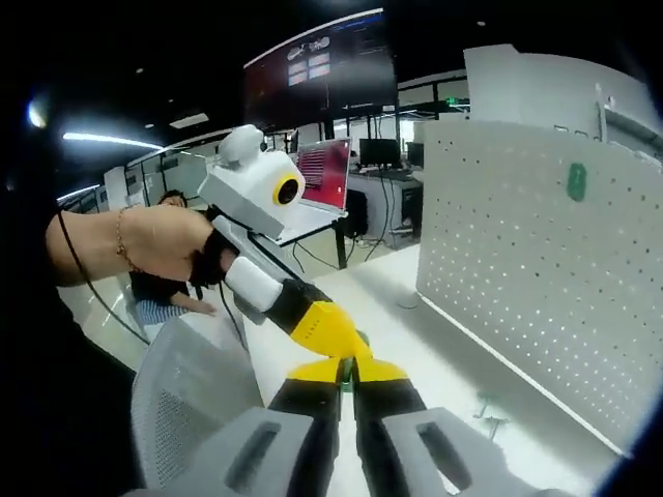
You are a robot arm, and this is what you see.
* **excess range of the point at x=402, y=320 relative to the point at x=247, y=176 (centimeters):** 28.2
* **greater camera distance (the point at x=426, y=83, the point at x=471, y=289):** point at x=426, y=83
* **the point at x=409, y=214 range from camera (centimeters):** 242.1
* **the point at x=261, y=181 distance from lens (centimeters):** 14.3
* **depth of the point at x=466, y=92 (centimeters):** 236.7
